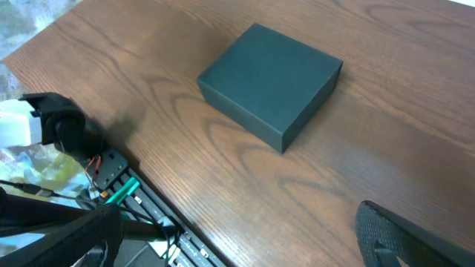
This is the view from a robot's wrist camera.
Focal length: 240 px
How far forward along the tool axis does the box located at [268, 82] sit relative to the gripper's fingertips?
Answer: 0.35 m or so.
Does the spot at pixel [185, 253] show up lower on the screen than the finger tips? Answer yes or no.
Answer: Yes.
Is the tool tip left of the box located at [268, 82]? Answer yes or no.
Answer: Yes
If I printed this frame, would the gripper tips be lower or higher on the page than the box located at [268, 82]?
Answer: The gripper tips are lower in the frame.
